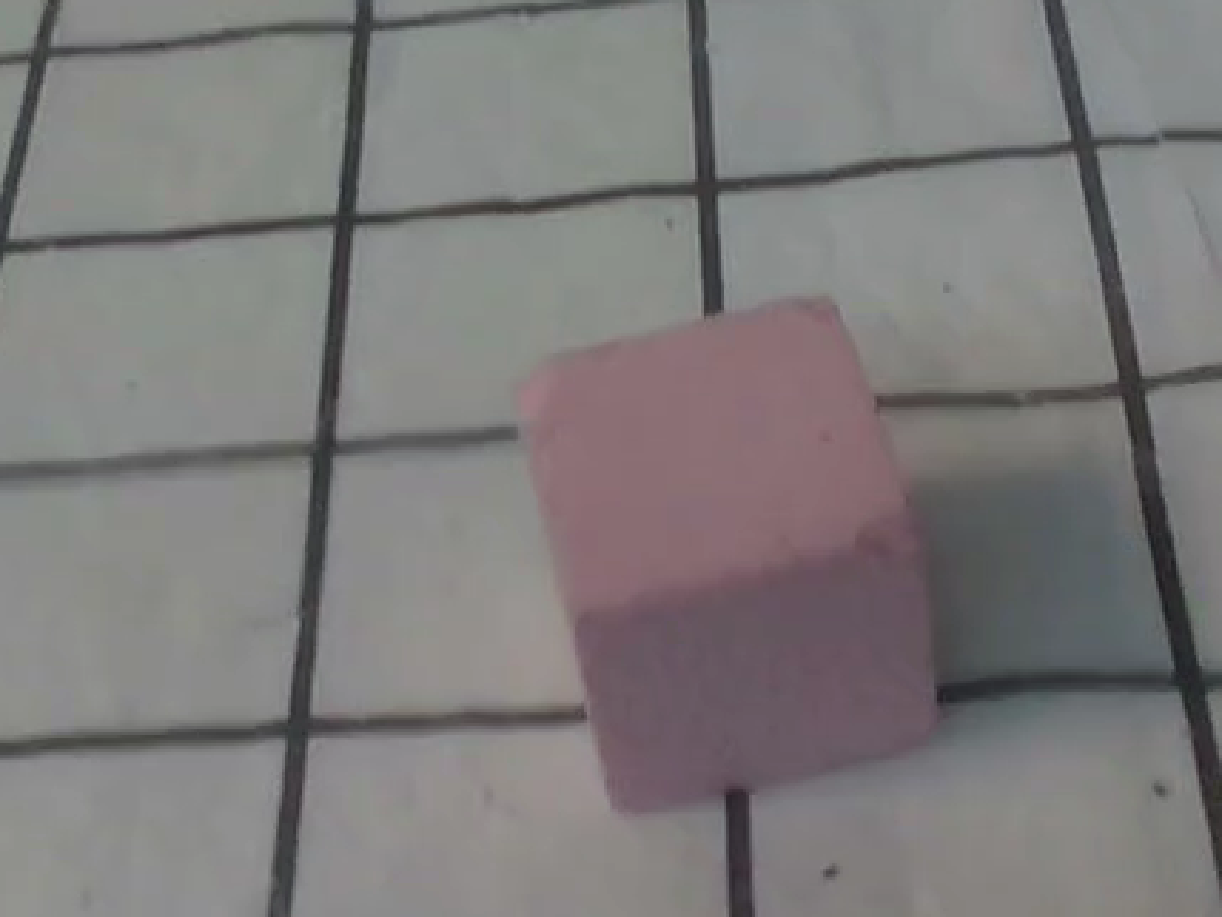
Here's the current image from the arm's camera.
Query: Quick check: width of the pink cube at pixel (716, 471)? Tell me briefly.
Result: Probably around 3.4 cm.
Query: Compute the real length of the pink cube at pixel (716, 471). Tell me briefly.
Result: Best guess, 4.8 cm.
